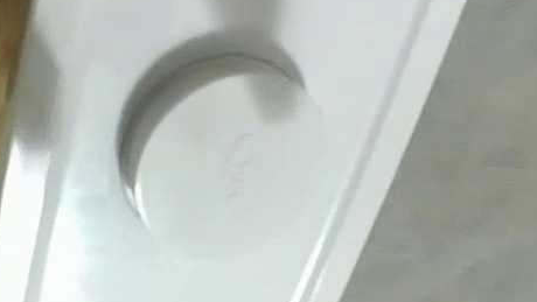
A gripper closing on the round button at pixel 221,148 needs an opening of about 5.0 centimetres.
